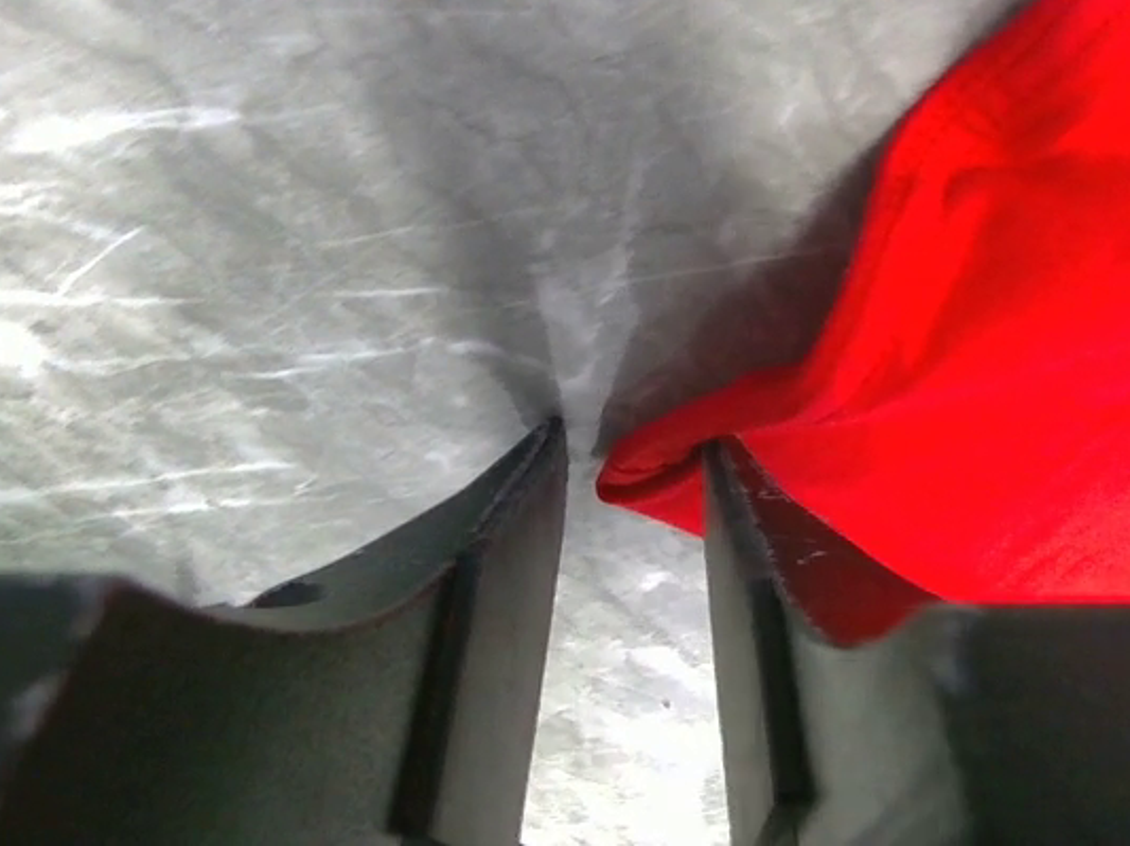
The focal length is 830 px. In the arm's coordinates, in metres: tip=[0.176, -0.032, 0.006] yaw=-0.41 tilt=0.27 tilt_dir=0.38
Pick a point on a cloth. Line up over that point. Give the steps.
Cloth: at (1071, 384)
Spot straight below the gripper: (632, 441)
Offset right in the picture ≈ 0.081 m
Offset up in the picture ≈ 0.008 m
Picture right, in the arm's axes = (cos(yaw), sin(yaw)) = (cos(-0.41), sin(-0.41)) = (0.917, -0.399)
Picture up, in the arm's axes = (-sin(yaw), cos(yaw)) = (0.399, 0.917)
Move = offset right · picture right + offset up · picture up = 0.081 · (0.917, -0.399) + 0.008 · (0.399, 0.917) = (0.077, -0.025) m
New position = tip + move = (0.176, -0.032) + (0.077, -0.025) = (0.253, -0.057) m
Distance to move = √(0.077² + (-0.025)²) = 0.081 m
Lined up before moving (within 0.02 m)? 0.081 ≥ 0.02, so no
